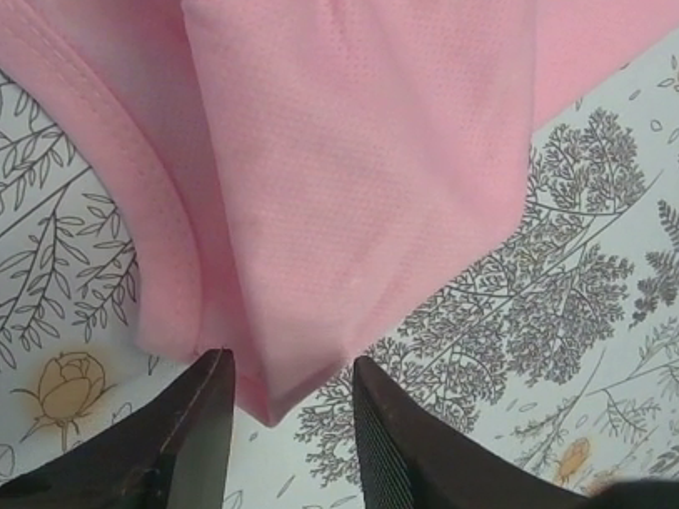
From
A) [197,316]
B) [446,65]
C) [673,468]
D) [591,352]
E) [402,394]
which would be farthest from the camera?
[673,468]

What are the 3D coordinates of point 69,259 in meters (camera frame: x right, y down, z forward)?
(-0.062, 0.001, 0.146)

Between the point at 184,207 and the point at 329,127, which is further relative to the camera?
the point at 184,207

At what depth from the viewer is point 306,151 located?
0.404 feet

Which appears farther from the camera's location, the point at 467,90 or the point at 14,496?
the point at 467,90

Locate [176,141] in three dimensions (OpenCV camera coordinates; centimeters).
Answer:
(-3.7, -2.6, 14.7)

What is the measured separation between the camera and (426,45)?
5.32 inches

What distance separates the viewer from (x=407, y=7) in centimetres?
13.1

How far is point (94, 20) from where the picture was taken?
0.431ft

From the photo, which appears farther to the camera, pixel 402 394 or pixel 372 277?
pixel 372 277

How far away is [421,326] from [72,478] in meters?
0.148

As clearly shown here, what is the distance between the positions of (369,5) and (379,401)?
0.072m

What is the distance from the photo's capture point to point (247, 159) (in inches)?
4.73

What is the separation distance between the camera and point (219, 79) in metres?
0.112

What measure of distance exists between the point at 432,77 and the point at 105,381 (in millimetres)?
106

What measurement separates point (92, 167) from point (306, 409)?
9.9 centimetres

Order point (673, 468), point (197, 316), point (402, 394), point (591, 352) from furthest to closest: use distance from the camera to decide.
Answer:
point (673, 468), point (591, 352), point (197, 316), point (402, 394)

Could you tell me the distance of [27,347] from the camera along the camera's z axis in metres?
0.148

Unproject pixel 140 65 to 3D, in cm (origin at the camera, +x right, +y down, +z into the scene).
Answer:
(-4.2, -4.0, 13.9)

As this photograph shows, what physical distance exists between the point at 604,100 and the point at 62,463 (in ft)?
0.643

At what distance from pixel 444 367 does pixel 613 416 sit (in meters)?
0.113

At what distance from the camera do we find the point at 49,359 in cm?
15.1

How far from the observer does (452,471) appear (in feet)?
0.267
